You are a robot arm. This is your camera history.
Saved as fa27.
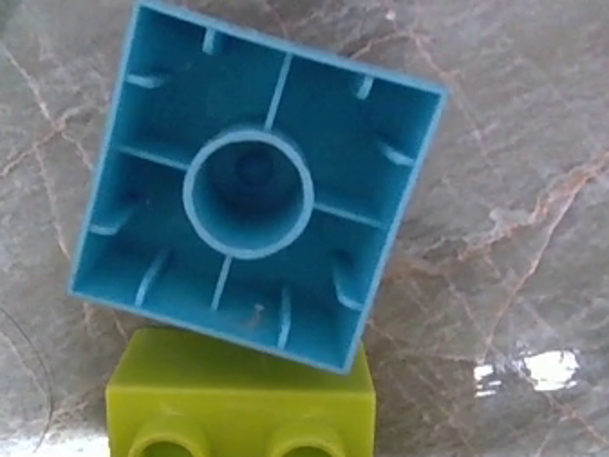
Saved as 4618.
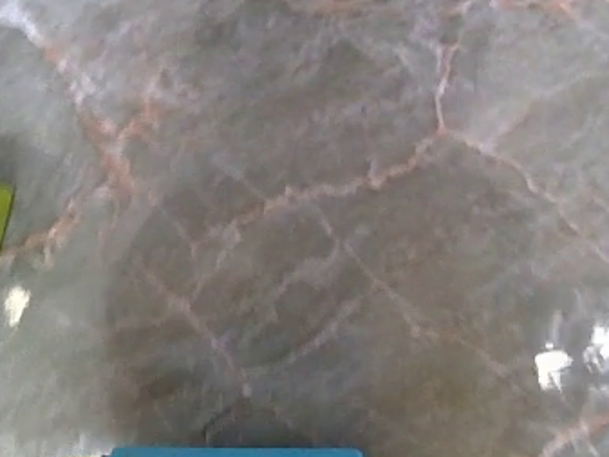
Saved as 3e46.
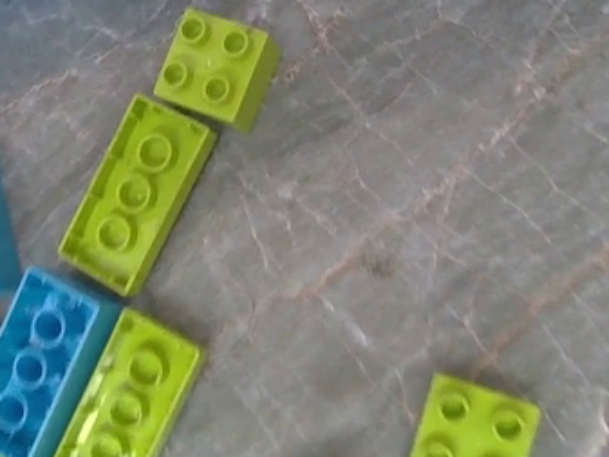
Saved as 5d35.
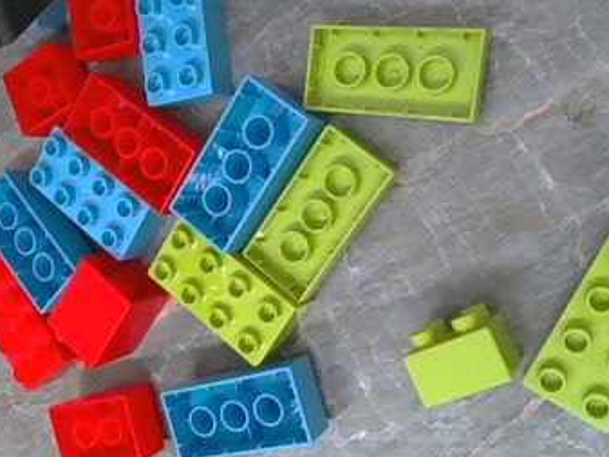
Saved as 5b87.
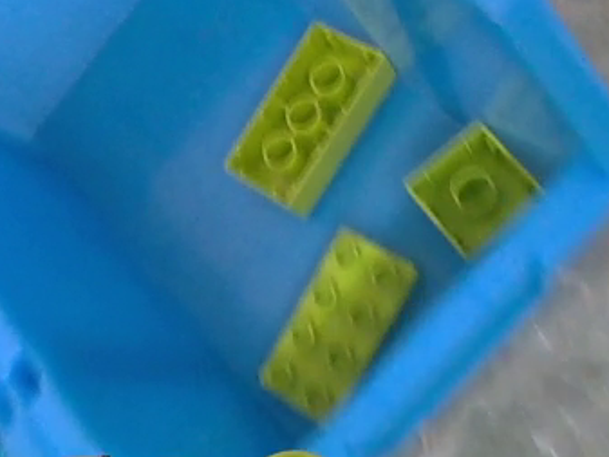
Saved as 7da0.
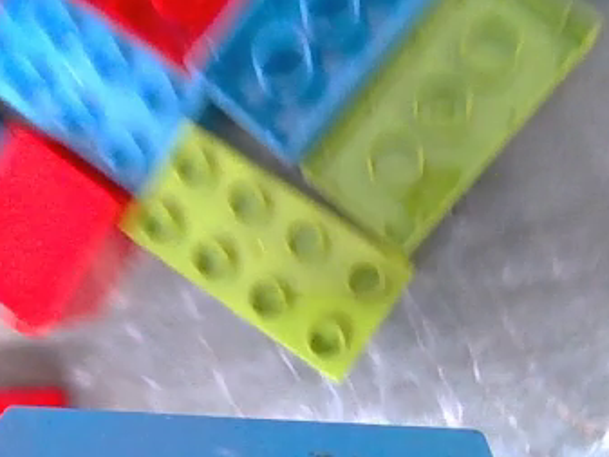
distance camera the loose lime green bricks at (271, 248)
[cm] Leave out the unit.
16.4

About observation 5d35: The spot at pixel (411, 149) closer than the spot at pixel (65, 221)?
Yes.

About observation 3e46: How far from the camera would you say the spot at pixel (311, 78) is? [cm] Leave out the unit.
24.7

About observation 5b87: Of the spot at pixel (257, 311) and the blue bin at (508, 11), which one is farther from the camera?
spot at pixel (257, 311)

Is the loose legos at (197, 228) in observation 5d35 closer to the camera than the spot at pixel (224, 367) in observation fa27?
No.

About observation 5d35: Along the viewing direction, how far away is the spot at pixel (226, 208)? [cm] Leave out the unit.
27.8

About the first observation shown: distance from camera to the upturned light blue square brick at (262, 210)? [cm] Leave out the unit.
8.4

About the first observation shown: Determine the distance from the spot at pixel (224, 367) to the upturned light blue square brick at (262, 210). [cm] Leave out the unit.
2.1

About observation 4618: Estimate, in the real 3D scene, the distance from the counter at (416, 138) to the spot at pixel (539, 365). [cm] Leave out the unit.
3.3

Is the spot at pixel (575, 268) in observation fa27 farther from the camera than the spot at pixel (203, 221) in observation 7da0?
No.

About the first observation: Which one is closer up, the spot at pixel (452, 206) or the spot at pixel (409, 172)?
spot at pixel (409, 172)

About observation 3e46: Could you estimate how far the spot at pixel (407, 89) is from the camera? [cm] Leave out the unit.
23.9

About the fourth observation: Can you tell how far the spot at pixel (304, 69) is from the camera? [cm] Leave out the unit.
28.6

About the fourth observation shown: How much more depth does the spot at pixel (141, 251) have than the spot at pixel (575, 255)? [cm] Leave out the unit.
6.1

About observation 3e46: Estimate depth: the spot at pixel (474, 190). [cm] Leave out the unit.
23.1

